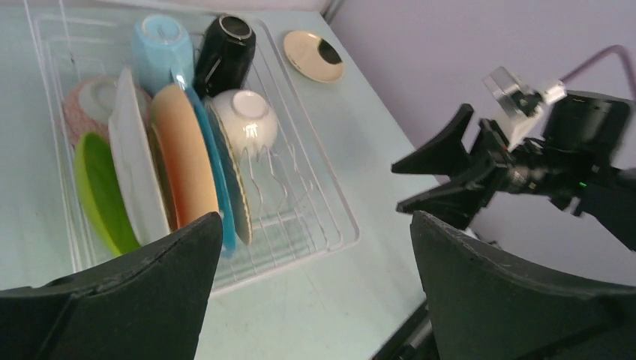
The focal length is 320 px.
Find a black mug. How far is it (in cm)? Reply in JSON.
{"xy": [226, 56], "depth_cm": 46.2}
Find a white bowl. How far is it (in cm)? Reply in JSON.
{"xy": [244, 112], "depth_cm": 45.9}
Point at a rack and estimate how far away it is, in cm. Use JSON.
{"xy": [303, 221], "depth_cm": 53.1}
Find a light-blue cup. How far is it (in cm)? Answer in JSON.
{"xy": [162, 44], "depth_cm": 39.5}
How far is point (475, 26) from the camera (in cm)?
64.6
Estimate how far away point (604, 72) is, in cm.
53.8
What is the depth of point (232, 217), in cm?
30.0
